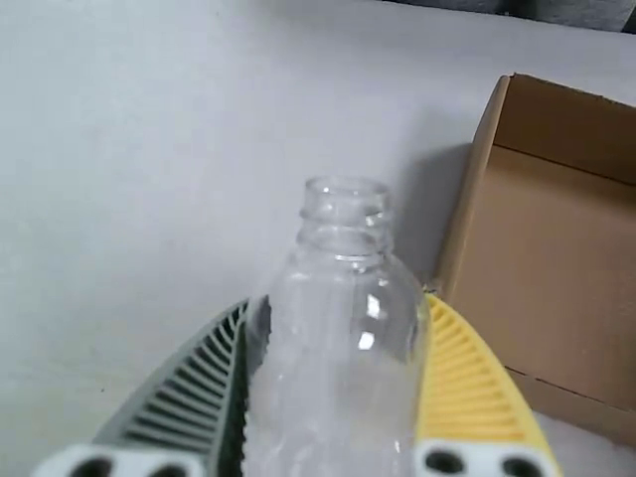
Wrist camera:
Which is farther away in this picture, point 98,106 or point 124,445?
Options: point 98,106 | point 124,445
point 98,106
which is nearer, point 133,381 or point 419,168
Options: point 133,381 | point 419,168
point 133,381
What's the 3D distance point 133,381 to point 124,445?
Options: 2.6 inches | 4.0 inches | 6.2 inches
6.2 inches
Point 180,336 from point 442,235, distance?
Options: 6.1 inches | 3.8 inches
6.1 inches
what depth is point 442,235 at
Options: 10.3 inches | 26.4 inches | 42.4 inches | 16.5 inches
10.3 inches
